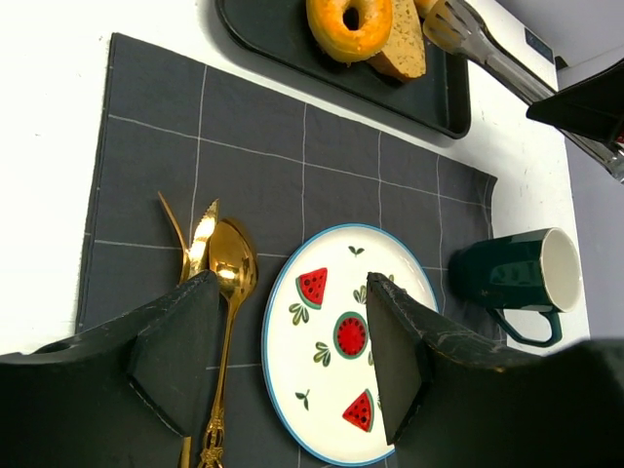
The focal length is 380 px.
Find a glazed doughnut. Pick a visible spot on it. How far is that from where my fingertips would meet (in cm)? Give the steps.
Where the fingertips would meet: at (290, 280), depth ≈ 14.9 cm
Glazed doughnut: at (347, 46), depth ≈ 36.4 cm
Forward = object depth - fingertip depth = 36.4 - 14.9 = 21.5 cm
Right of the fingertips ≈ 4.6 cm
Down from the fingertips ≈ -20.0 cm
Distance = sqrt(forward^2 + right^2 + down^2) = sqrt(21.5^2 + 4.6^2 + (-20.0)^2) = 29.7 cm
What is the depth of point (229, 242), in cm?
29.7
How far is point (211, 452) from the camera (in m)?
0.264
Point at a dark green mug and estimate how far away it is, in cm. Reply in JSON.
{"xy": [527, 270], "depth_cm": 36.8}
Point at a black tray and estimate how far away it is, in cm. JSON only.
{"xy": [271, 28], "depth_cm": 35.7}
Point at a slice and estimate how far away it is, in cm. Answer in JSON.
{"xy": [361, 413], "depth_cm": 34.0}
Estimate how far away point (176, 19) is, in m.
0.305
